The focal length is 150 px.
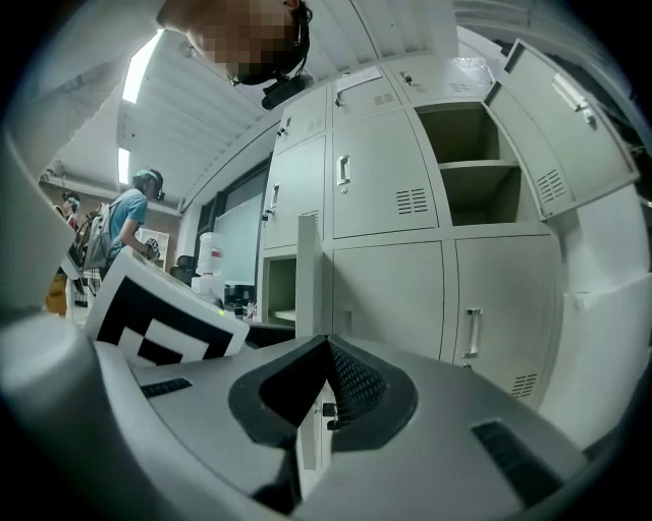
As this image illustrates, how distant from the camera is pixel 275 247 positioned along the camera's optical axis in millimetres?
526

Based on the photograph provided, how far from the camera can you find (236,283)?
6.610 feet

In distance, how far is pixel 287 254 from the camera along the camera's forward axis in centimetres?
49.3

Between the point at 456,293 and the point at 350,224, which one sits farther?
the point at 350,224

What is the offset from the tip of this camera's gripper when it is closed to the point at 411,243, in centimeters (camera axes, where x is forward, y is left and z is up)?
(21.0, -19.4, 9.0)

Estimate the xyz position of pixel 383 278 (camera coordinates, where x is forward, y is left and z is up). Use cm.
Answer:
(33.8, -12.9, -4.1)

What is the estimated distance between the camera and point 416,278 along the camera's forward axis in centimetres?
30.2

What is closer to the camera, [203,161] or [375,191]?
[375,191]

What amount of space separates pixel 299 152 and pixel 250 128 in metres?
2.046

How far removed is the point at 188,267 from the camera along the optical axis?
1.827 m

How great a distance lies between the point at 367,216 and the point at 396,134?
0.273 meters

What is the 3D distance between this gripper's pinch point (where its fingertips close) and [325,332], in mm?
317

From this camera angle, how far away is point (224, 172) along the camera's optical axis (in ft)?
7.095

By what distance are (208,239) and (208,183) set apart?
1891mm

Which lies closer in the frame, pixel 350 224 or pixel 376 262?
pixel 376 262

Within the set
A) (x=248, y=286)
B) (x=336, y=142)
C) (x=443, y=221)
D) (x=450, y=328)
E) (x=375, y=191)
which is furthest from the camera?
(x=248, y=286)

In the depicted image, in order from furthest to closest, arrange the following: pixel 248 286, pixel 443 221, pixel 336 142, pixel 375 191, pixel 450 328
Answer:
pixel 248 286
pixel 336 142
pixel 375 191
pixel 443 221
pixel 450 328

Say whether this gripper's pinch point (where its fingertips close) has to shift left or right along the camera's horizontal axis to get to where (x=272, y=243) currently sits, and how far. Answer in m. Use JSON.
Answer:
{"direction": "left", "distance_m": 0.187}

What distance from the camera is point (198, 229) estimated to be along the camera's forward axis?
307.3cm

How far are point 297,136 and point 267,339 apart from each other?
745mm

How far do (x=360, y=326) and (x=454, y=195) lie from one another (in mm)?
563

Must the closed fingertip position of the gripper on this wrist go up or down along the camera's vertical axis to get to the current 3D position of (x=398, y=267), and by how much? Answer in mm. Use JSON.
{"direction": "up", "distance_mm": 38}

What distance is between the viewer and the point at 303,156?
0.522 metres

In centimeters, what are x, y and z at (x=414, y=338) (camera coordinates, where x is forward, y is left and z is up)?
(28.5, -18.8, -16.8)

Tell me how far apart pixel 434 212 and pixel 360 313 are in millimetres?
290

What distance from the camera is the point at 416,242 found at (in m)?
0.311

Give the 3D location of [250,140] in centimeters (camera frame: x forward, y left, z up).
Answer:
(163.8, 102.2, 160.0)
